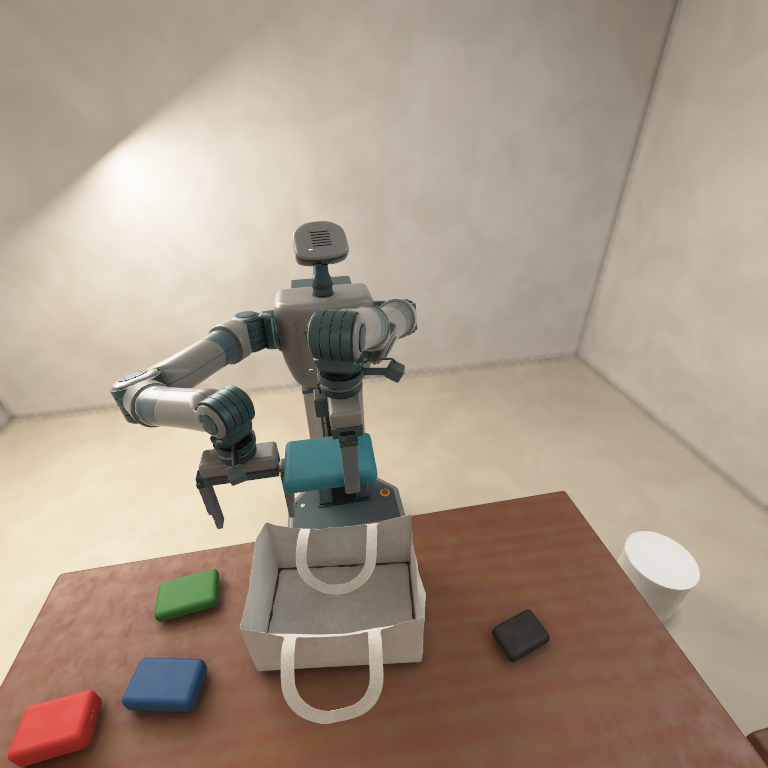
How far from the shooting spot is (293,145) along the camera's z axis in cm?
237.2

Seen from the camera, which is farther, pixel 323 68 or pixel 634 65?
pixel 634 65

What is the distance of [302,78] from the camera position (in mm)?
2211

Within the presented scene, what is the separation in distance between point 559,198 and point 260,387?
2636 mm

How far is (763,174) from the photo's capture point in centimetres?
200.2

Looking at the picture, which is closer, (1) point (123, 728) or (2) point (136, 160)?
(1) point (123, 728)

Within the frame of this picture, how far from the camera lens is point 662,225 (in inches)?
102.58

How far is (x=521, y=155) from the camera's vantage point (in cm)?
263.1

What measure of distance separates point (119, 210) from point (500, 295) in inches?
103.96

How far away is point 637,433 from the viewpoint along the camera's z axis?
2.716m

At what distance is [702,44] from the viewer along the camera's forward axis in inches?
87.54

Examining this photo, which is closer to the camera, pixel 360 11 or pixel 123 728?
pixel 123 728

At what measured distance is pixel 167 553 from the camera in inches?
79.33

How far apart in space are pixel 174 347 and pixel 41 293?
815 mm

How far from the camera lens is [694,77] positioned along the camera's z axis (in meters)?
2.289

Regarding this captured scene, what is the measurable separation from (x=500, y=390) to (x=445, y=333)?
63.4 cm

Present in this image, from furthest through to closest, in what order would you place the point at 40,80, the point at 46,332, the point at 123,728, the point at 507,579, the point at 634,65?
1. the point at 46,332
2. the point at 634,65
3. the point at 40,80
4. the point at 507,579
5. the point at 123,728

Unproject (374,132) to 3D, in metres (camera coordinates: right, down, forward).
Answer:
(-0.057, -1.518, 2.411)

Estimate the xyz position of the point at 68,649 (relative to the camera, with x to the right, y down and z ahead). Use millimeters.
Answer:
(-769, 647, 973)

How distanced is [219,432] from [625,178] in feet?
10.957

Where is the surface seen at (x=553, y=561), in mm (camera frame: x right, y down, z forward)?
(486, 508, 1144)

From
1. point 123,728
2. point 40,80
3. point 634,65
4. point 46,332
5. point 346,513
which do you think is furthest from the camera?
point 46,332

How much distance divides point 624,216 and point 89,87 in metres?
3.399
